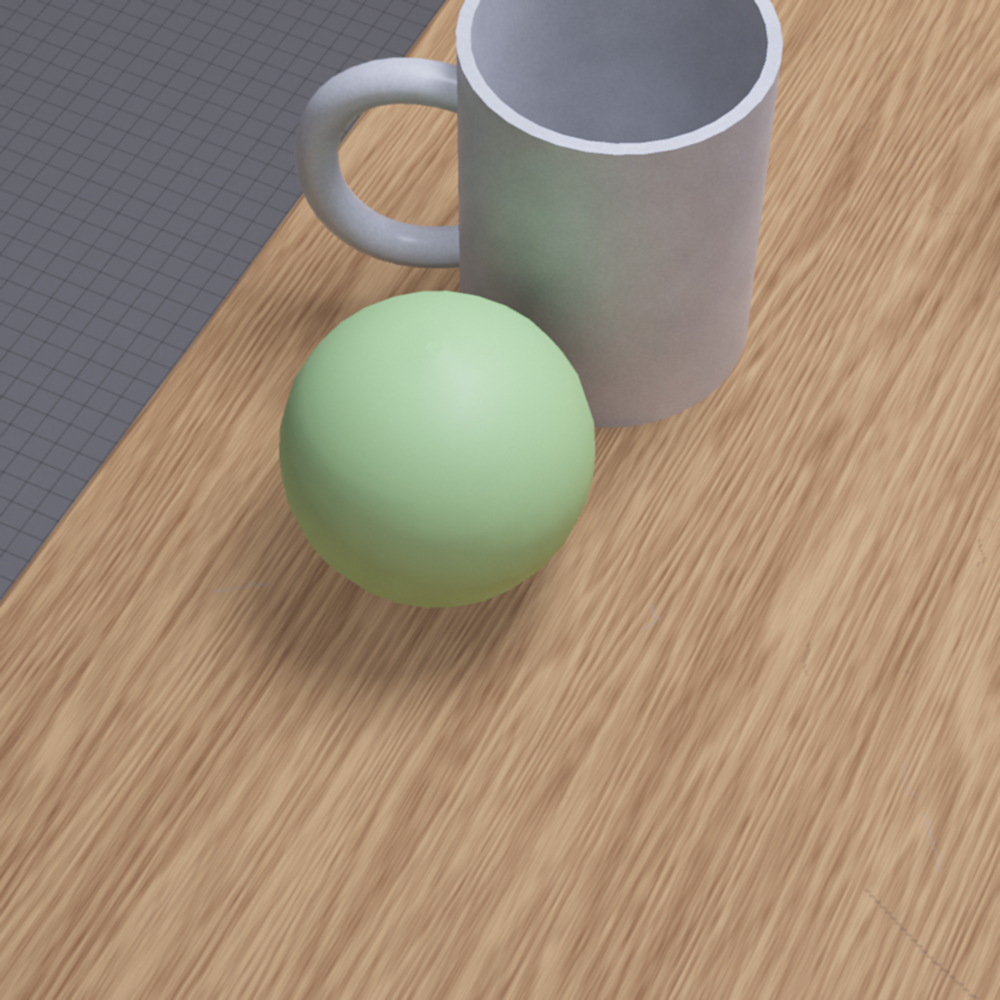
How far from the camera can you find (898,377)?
1.994ft

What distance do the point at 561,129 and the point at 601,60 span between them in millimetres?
22

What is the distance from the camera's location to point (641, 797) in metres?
0.540

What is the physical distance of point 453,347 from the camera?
525mm

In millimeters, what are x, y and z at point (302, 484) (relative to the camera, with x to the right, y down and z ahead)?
(-41, -3, 534)

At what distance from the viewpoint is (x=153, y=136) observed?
73.00 inches

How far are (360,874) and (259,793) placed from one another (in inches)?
1.13

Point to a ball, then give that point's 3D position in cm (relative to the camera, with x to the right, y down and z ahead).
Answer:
(437,449), at (-1.2, -1.0, 51.8)

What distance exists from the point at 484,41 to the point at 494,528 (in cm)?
11.4

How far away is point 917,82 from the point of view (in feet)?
2.186

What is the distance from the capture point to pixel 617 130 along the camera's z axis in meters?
0.613

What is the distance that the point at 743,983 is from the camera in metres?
0.515

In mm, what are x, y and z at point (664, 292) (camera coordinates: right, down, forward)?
(36, -45, 563)

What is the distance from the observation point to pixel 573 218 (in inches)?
21.41

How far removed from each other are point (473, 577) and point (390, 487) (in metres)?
0.028

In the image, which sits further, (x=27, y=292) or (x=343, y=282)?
(x=27, y=292)

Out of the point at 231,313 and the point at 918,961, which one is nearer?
the point at 918,961

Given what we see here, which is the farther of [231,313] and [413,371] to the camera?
[231,313]
